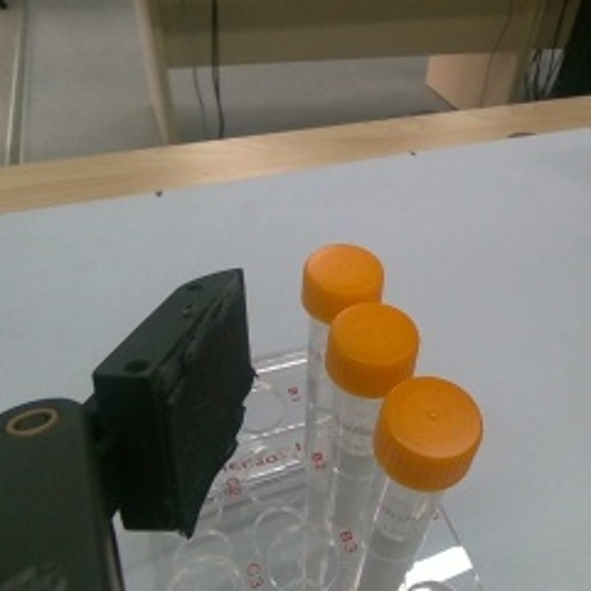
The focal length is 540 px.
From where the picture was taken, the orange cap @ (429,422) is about 10 centimetres away.
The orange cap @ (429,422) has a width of 2 centimetres.
